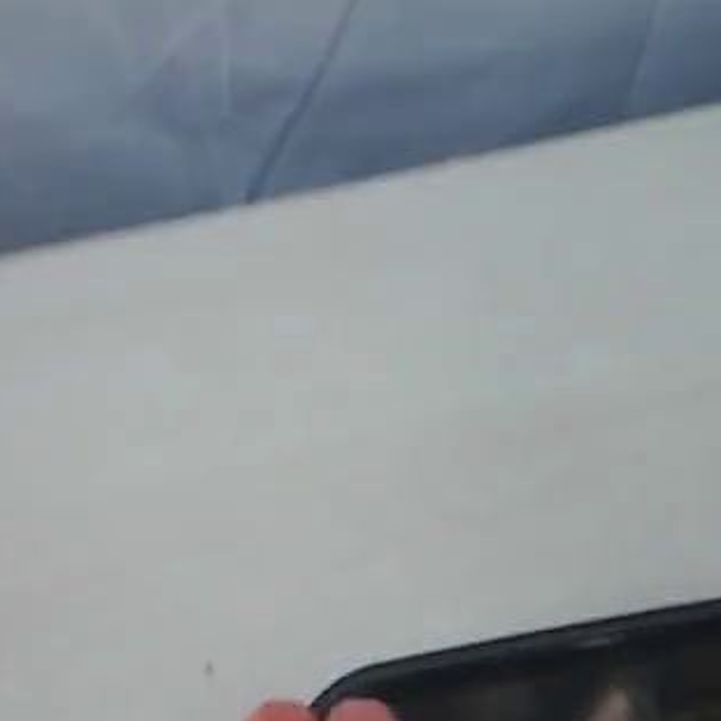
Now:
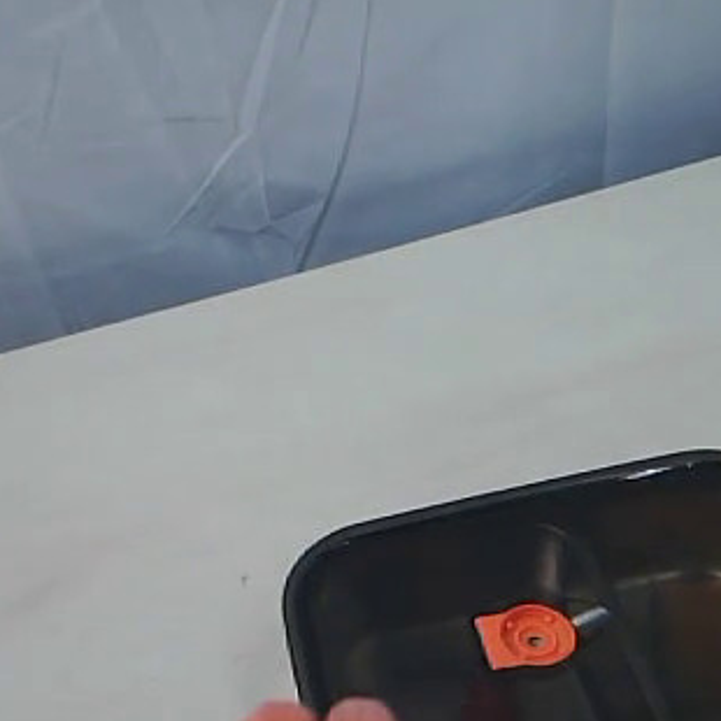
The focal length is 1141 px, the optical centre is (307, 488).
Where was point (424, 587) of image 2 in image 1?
[442, 720]
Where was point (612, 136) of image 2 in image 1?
[655, 44]
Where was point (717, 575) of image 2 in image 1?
out of view
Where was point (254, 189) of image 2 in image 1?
[218, 78]
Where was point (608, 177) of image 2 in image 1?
[638, 92]
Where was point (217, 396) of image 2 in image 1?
[166, 378]
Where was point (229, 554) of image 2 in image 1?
[183, 619]
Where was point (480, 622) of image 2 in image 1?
out of view
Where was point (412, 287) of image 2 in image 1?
[413, 241]
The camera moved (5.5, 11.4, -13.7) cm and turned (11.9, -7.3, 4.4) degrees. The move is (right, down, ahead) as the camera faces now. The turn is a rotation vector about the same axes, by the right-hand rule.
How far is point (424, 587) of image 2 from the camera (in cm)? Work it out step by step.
Match in image 1: (442, 720)
Lens distortion: small
Without the rotation = (442, 720) rotated by (-11.9, 7.3, -4.4) degrees = (636, 973)
Shift in y = 973 - 587 = 386 px
Pixels from centre = 973 - 488 = 485 px
Depth = (focal length · move down - pixels from centre · move ahead) / shift = (1141 · 11.4 - 485 · (-13.7)) / 386 = (13007.4 - (-6644.5)) / 386 = 19651.9 / 386 = 50.9 cm
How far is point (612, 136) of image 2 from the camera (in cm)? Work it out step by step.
Match in image 1: (655, 44)
Lens distortion: small
Without the rotation = (655, 44) rotated by (-11.9, 7.3, -4.4) degrees = (769, 256)
Shift in x = 769 - 612 = 157 px
Pixels from centre = 769 - 307 = 462 px
Depth = (focal length · move right - pixels from centre · move ahead) / shift = (1141 · 5.5 - 462 · (-13.7)) / 157 = (6275.5 - (-6329.4)) / 157 = 12604.9 / 157 = 80.3 cm
